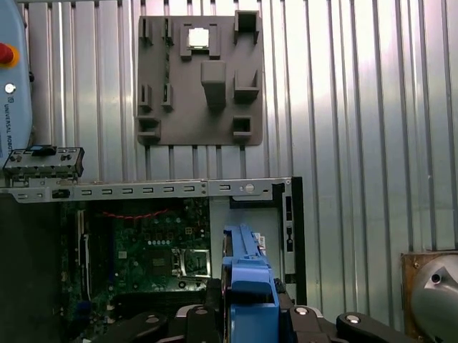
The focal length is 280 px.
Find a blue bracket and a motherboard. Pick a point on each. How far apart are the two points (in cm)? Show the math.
Blue bracket: pixel (255, 321), depth ≈ 11.7 cm
Motherboard: pixel (136, 255), depth ≈ 45.3 cm
Gap across the image ≈ 17.4 cm
Depth gap = 45.3 - 11.7 = 33.6 cm
Total distance = sqrt(gap across the image^2 + depth gap^2) = sqrt(17.4^2 + 33.6^2) = 37.8 cm
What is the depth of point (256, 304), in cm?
12.1
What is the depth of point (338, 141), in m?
0.476
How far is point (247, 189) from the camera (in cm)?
30.2
